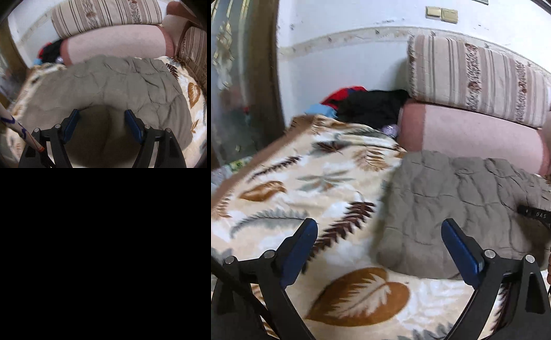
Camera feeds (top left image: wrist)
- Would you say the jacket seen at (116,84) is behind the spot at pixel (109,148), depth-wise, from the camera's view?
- yep
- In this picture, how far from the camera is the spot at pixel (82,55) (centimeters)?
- ~45.3 centimeters
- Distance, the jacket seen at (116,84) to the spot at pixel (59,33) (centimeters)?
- ~55.3 centimeters
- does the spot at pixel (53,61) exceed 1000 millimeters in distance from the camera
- nope
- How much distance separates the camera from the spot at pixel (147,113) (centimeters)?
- ~11.9 centimeters
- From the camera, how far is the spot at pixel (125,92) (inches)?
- ~5.6 inches
